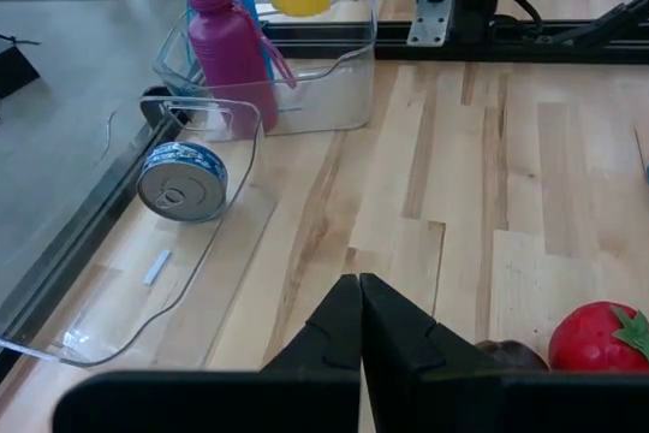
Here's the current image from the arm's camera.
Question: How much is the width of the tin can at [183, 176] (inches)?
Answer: 3.2

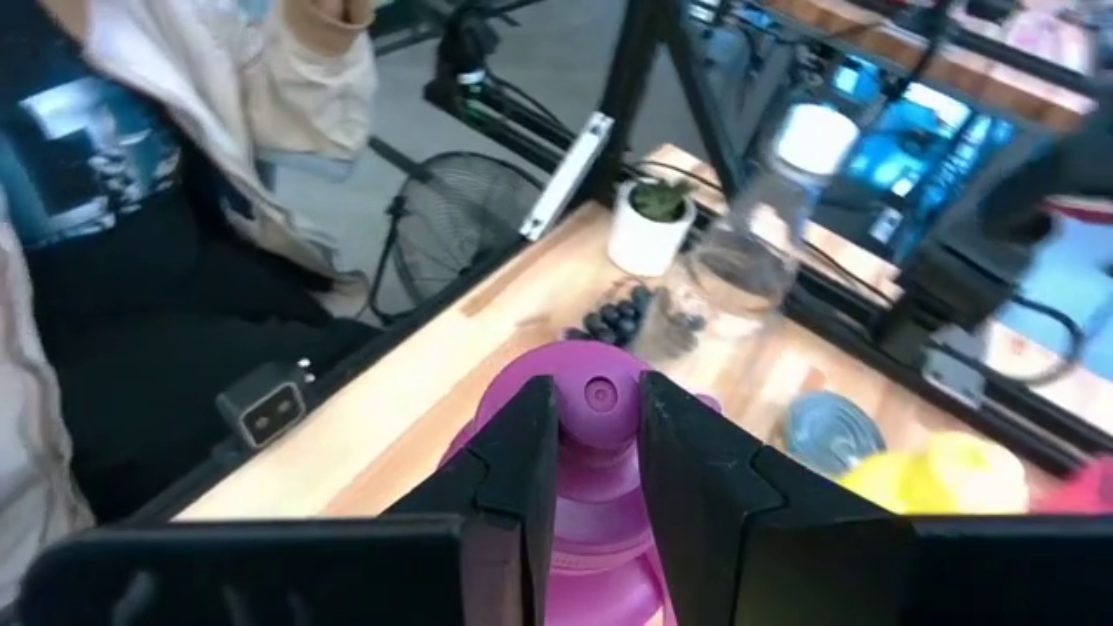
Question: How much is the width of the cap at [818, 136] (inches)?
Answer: 1.3

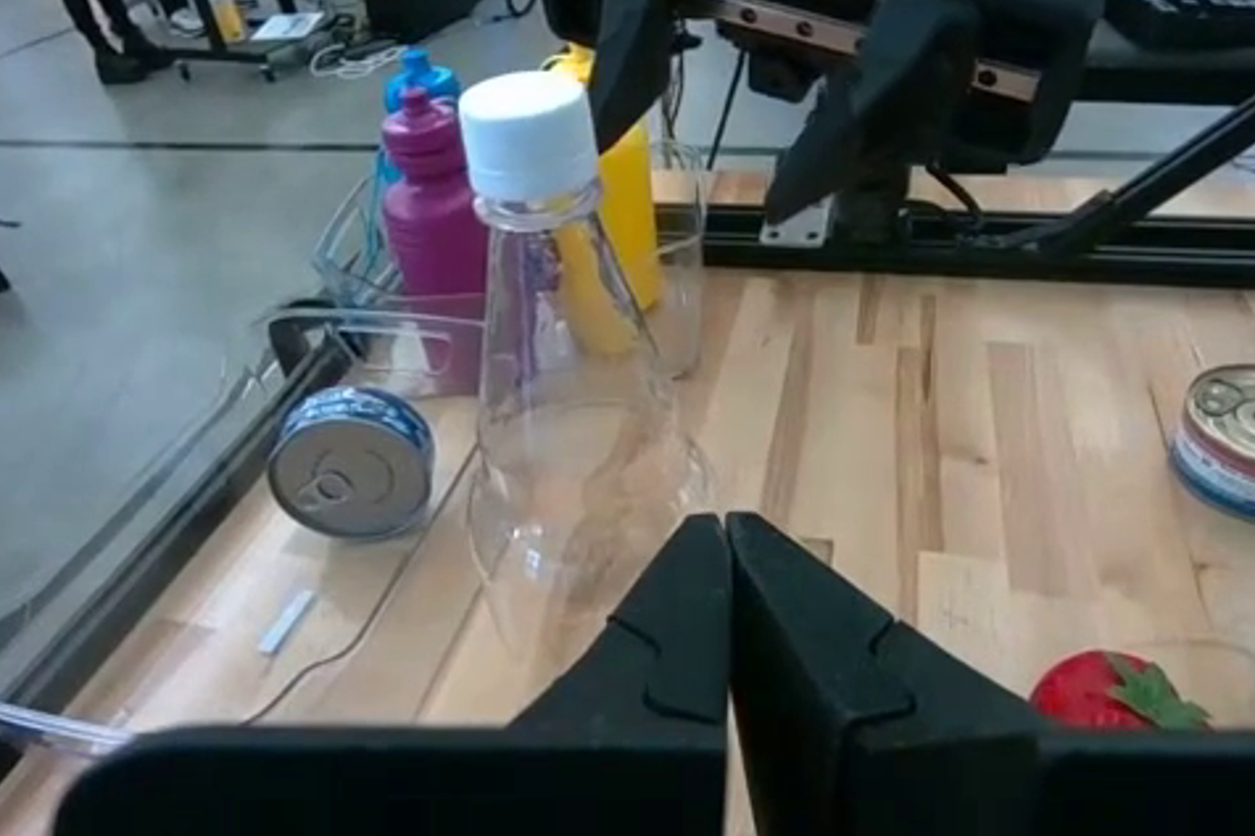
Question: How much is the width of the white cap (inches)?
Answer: 1.2

